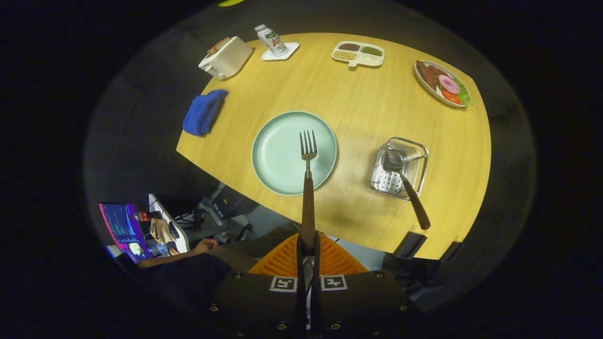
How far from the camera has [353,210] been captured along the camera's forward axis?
1.022 ft

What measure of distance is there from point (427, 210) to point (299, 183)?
308mm

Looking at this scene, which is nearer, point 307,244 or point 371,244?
point 307,244

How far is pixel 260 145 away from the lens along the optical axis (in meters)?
0.37

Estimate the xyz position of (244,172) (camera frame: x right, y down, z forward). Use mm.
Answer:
(-166, -10, 399)

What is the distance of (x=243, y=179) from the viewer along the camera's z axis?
1.307 feet

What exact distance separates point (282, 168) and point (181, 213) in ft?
5.04

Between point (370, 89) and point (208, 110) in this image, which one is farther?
point (208, 110)

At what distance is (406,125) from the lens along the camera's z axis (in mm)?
282

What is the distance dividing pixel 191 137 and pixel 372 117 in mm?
674

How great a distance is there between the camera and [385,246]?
284 millimetres

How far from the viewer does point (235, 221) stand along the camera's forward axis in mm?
1333

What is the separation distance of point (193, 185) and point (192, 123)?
91.9 centimetres

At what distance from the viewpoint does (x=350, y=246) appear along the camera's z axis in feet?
3.32

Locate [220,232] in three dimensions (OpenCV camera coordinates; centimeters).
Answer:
(-81.7, 62.7, 123.3)

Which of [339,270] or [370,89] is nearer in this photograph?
[339,270]

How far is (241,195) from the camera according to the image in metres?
0.88

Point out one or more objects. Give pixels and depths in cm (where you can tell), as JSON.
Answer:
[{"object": "pale green plate", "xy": [278, 155], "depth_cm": 36.4}, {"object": "round wooden table", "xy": [358, 113], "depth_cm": 31.8}, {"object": "white toaster", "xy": [225, 57]}, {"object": "white coaster", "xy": [291, 49]}, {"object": "spoon", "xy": [404, 181], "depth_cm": 21.2}, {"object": "fork", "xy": [307, 178]}]
